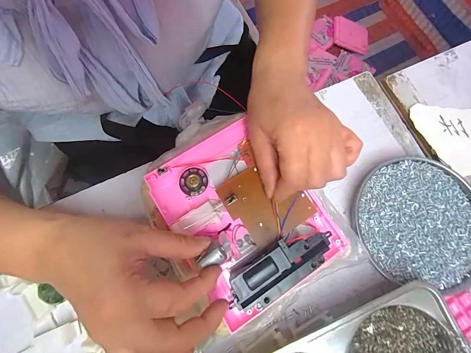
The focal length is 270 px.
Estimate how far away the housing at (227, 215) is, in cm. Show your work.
Endpoints: (174, 149), (283, 297)
Physical size ≈ 17.4 cm
Apparent size = √((283 − 174)² + (297 − 149)²) = 184 px
Distance from the camera = focal length × physical size / apparent size = 270 × 17.4 / 184 = 25.5 cm
